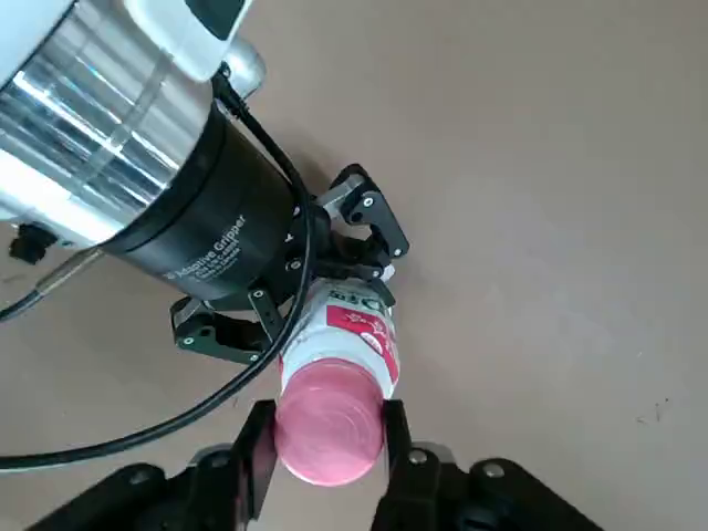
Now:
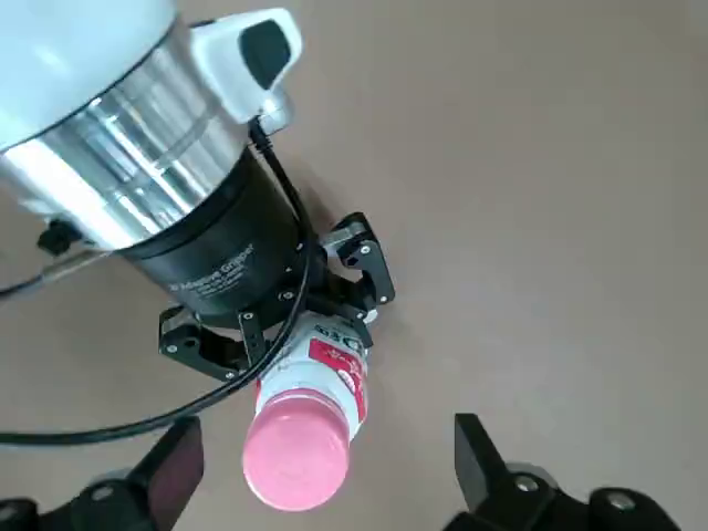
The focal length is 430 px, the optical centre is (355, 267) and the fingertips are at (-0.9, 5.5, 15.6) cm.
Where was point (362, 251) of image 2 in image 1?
[365, 204]
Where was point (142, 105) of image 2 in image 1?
[77, 71]
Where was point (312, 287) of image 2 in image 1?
[319, 252]
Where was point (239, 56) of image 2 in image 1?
[185, 4]
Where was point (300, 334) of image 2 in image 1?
[315, 303]
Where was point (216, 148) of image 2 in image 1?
[177, 113]
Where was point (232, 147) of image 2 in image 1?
[197, 109]
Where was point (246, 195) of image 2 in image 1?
[223, 161]
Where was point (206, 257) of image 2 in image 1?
[195, 237]
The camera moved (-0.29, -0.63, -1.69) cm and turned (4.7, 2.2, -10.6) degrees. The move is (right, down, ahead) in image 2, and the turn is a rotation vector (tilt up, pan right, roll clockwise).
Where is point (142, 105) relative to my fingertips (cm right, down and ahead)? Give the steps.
Same point in image 1: (77, 71)
Lens distortion: small
Corrected for the turn = (77, 71) rotated by (-4.7, -2.2, 10.6) degrees = (102, 60)
Parallax in y = 60 - 105 = -45 px
Pixels from centre = 60 - 267 = -207 px
Depth = (focal length * move down - pixels from centre * move ahead) / parallax = (430 * (-0.63) - (-207) * (-1.69)) / (-45) = (-270.9 - 349.83) / (-45) = -620.73 / (-45) = 13.8 cm
Right of the camera = (x - centre x) * depth / focal length = (142 - 355) * 13.8 / 430 = -6.8 cm
Down from the camera = (y - centre y) * depth / focal length = (105 - 267) * 13.8 / 430 = -5.2 cm
Offset = (right, down, depth) - fingertips = (-6.8, -5.2, 13.8) - (-0.9, 5.5, 15.6) = (-5.9, -10.7, -1.8) cm
Between the fingers? no
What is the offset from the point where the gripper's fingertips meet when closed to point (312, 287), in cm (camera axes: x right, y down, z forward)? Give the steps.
Same point in image 1: (319, 252)
Lens distortion: small
Corrected for the turn = (319, 252) rotated by (-4.7, -2.2, 10.6) degrees = (303, 279)
Parallax in x = 303 - 312 = -9 px, too small to triangulate
Depth by eye ≈ 24.4 cm
Right of the camera = (x - centre x) * depth / focal length = (312 - 355) * 24.4 / 430 = -2.4 cm
Down from the camera = (y - centre y) * depth / focal length = (287 - 267) * 24.4 / 430 = 1.1 cm
Offset = (right, down, depth) - fingertips = (-2.4, 1.1, 24.4) - (-0.9, 5.5, 15.6) = (-1.5, -4.4, 8.8) cm
Between the fingers? no
